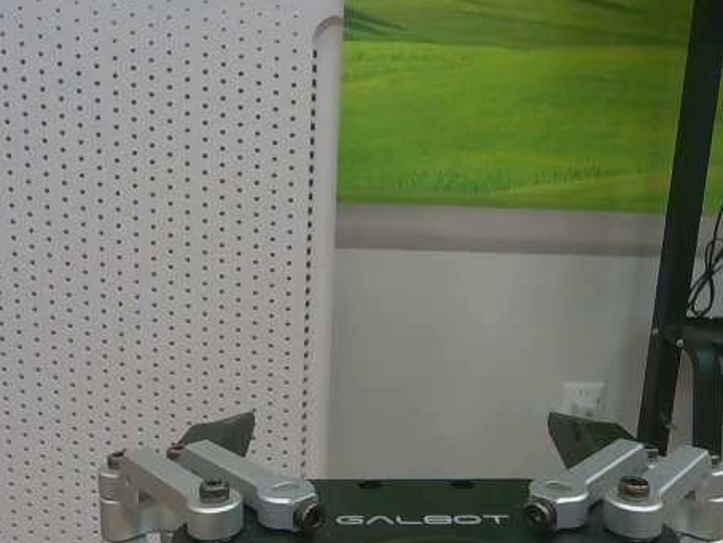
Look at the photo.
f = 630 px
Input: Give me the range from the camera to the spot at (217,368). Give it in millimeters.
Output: 645 millimeters
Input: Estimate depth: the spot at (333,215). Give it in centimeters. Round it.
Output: 64 centimeters
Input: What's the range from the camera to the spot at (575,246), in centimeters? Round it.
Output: 118 centimeters
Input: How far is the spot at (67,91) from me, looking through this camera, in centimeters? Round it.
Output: 59 centimeters
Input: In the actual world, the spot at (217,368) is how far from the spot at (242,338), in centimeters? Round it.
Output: 4 centimeters
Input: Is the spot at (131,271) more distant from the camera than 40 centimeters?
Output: Yes
